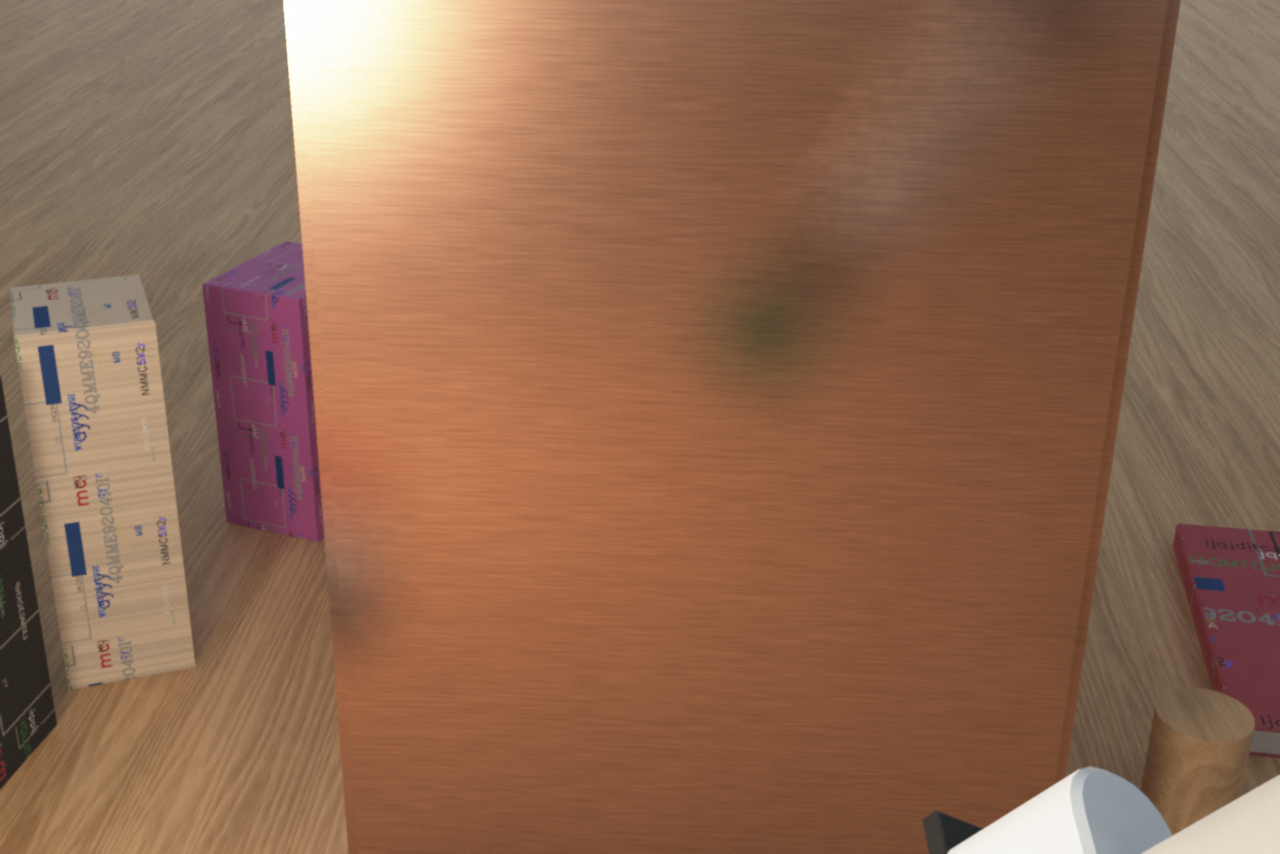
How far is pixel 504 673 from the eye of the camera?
706 millimetres

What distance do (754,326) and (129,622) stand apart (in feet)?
1.401

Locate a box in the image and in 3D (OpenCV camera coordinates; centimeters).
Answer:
(104, 477), at (-27.5, 2.6, 84.4)

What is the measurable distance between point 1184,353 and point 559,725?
0.818 meters

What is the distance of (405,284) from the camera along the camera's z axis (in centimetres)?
63.5

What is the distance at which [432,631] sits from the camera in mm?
700

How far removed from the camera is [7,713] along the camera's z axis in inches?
31.70

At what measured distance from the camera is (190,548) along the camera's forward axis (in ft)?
3.377

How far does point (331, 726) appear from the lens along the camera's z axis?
85.8 centimetres

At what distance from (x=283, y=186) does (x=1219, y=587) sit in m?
1.118

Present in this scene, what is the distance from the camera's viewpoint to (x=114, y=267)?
150.7cm

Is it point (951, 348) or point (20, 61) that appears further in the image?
point (20, 61)

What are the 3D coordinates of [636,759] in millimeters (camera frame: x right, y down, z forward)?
(-2, 146, 722)

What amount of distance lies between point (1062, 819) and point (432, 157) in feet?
1.157

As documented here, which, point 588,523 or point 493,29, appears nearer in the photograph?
point 493,29

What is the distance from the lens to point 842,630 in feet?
2.260

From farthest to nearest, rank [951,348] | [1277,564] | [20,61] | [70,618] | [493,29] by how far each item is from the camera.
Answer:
[20,61], [1277,564], [70,618], [951,348], [493,29]

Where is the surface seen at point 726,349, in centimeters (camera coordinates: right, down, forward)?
(3.4, -3.0, 63.9)
